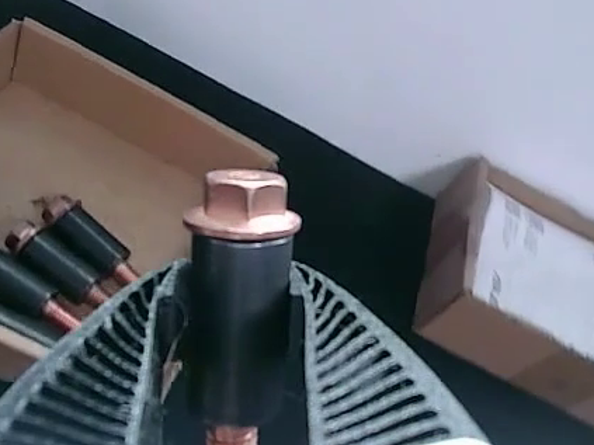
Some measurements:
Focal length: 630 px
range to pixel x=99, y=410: 9.1 cm
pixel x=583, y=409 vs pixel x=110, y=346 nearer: Pixel x=110, y=346
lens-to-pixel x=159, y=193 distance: 34.5 cm
